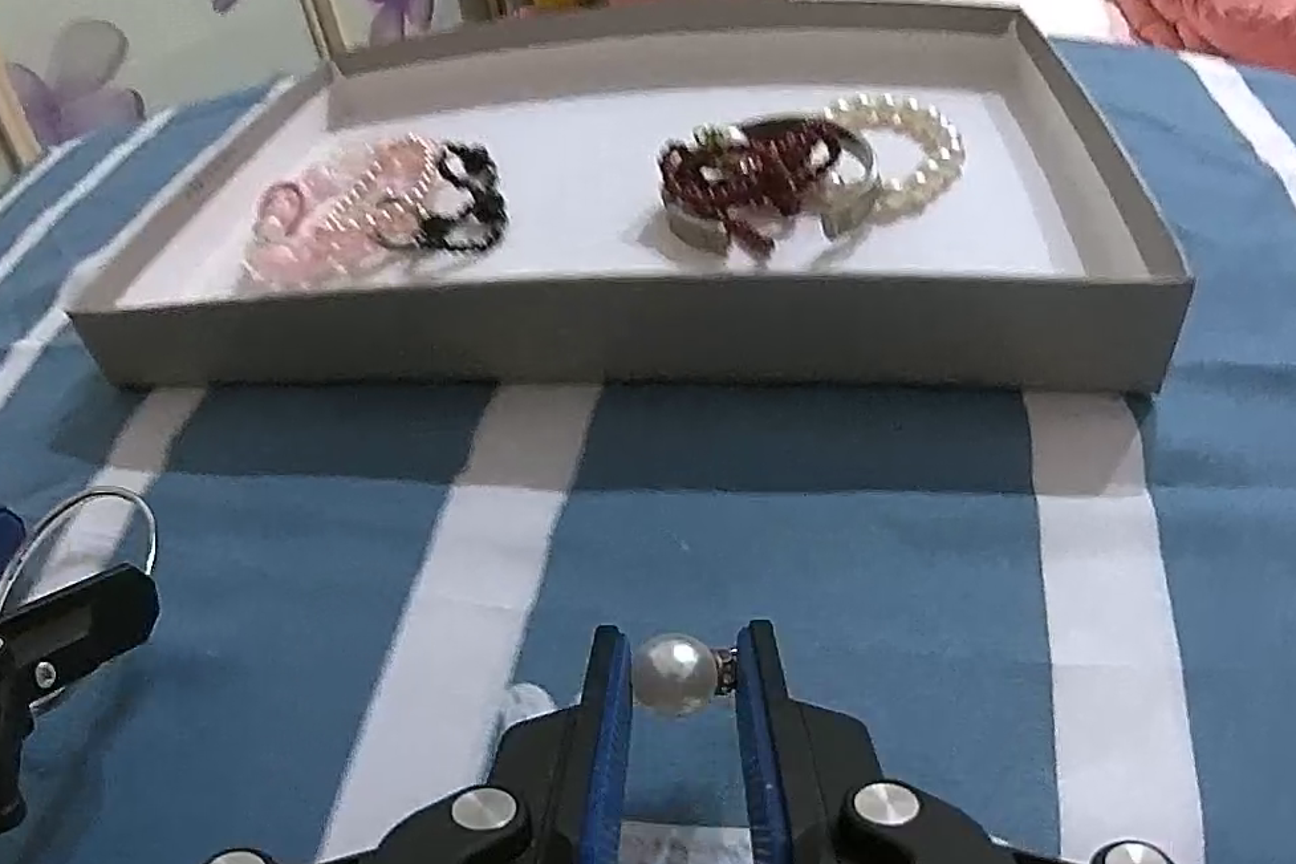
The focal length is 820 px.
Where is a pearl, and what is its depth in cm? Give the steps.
Location: (674, 670)
Edges: (676, 633), (676, 716)
Span in pixels = 716 - 633 = 83 px
True span ~ 1.3 cm
Depth = focal length * true span / span in pixels = 820 * 1.3 / 83 = 12.8 cm
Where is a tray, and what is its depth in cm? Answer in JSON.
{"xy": [954, 316], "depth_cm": 17.1}
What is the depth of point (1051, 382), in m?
0.180
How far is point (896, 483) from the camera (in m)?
0.173
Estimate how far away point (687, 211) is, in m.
0.238
